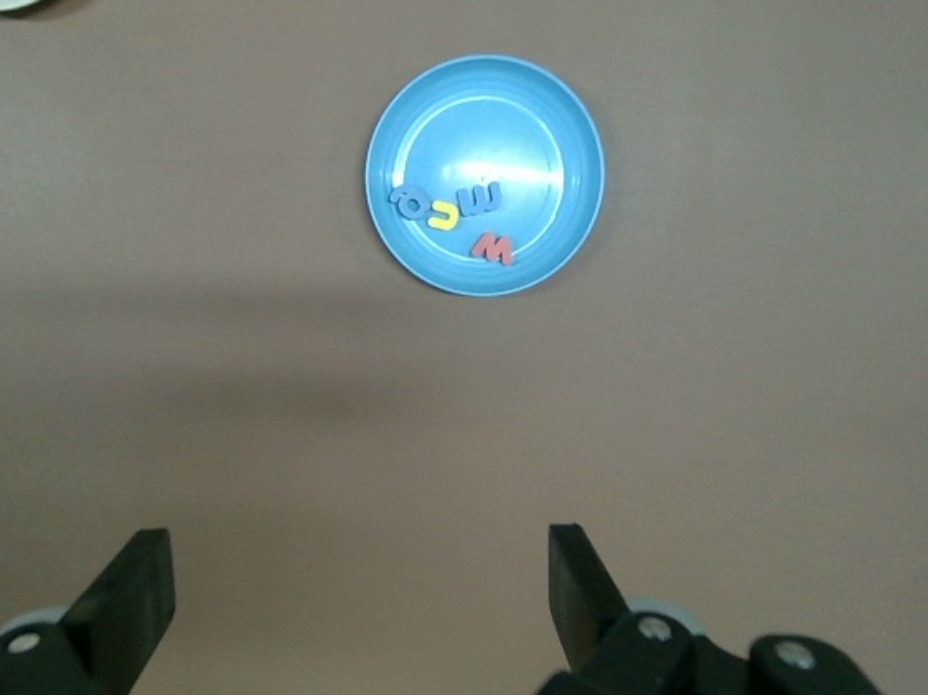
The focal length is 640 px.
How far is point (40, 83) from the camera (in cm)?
56.0
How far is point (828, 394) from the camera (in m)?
0.558
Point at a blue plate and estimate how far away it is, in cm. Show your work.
Position in the image: (487, 167)
Endpoints: (485, 56), (485, 295)
Apparent size = 295 − 56 = 239 px
Real size ≈ 19.6 cm
Distance from the camera = focal length × real size ÷ apparent size = 640 × 19.6 ÷ 239 = 52.5 cm
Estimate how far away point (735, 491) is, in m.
0.572
